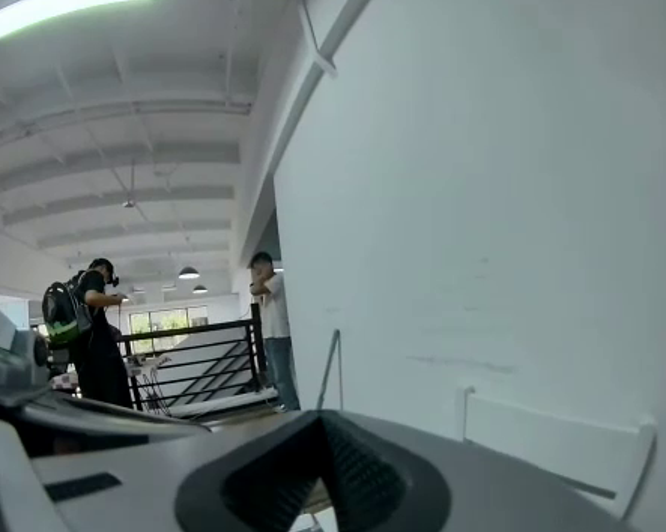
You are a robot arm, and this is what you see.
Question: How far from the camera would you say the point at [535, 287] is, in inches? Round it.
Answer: 11in

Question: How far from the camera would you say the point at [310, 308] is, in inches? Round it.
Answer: 44in

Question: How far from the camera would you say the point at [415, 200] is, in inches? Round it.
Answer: 20in

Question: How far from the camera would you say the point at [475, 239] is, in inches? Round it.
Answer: 15in

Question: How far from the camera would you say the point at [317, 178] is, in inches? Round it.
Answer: 39in

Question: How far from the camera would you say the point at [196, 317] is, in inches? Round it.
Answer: 192in

